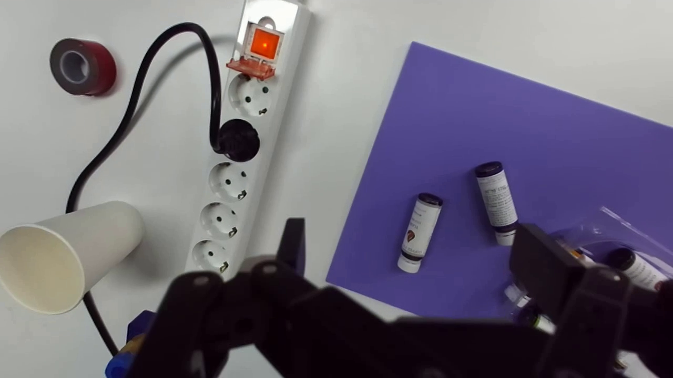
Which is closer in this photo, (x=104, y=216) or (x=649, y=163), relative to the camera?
(x=649, y=163)

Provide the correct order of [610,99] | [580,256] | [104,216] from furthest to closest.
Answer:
[104,216], [580,256], [610,99]

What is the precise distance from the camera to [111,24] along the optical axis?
0.38 m

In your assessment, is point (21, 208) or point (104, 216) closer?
point (104, 216)

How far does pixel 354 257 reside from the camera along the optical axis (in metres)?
0.41

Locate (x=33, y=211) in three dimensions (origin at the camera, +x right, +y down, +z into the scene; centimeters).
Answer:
(-35.6, 2.4, 45.0)

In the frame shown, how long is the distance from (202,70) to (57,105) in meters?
0.17

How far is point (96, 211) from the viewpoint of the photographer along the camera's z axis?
39.0cm

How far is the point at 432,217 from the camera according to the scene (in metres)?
0.36

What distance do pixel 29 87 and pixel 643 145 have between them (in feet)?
1.98

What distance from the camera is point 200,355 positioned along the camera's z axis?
8.4cm

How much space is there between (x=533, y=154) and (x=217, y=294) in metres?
0.33

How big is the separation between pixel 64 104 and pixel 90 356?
1.055ft

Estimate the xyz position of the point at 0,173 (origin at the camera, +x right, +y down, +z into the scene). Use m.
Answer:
(-0.387, -0.020, 0.442)

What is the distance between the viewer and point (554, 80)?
33.8 centimetres

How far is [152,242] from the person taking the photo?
44.1 centimetres

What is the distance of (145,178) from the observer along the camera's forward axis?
419 mm

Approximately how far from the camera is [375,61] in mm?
354

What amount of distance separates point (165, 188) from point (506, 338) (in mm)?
402

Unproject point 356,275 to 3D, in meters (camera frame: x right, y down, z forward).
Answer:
(0.020, 0.092, 0.415)

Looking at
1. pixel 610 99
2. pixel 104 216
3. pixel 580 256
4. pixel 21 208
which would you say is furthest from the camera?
pixel 21 208

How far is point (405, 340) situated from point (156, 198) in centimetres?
40.8

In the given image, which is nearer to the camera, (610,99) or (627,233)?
(610,99)
